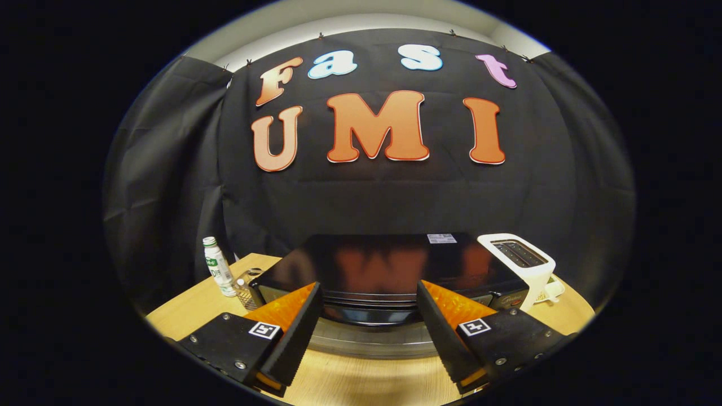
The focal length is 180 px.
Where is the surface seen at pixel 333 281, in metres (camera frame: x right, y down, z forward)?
(-0.036, 0.087, 0.183)

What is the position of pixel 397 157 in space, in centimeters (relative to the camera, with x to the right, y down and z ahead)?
(10.0, -19.9, 57.0)

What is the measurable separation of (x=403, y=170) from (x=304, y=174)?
35.1 cm

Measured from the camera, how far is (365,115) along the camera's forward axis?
0.56 metres

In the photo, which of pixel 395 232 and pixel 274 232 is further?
pixel 274 232

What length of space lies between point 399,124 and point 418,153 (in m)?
0.13

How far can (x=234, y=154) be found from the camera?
663mm

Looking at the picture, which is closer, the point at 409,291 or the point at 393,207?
the point at 409,291

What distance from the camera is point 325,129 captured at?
0.59m

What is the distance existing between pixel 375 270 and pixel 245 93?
3.525 feet

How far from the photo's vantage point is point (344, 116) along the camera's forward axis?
1.862 ft

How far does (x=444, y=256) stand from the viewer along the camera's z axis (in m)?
0.23

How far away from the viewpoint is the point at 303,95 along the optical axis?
1.890ft

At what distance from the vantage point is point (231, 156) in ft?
2.19

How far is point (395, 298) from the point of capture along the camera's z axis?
151 millimetres

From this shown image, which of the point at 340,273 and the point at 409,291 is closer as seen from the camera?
the point at 409,291

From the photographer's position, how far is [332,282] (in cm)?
18.1

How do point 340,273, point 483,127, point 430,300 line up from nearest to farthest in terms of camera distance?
point 430,300
point 340,273
point 483,127

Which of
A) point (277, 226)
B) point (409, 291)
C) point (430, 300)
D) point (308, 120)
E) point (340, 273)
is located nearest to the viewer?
point (430, 300)

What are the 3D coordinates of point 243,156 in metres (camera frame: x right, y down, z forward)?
(-0.551, -0.278, 0.662)

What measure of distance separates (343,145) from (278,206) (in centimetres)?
37.1

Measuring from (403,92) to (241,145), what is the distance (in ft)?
2.38

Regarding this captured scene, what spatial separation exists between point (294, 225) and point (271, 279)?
535mm
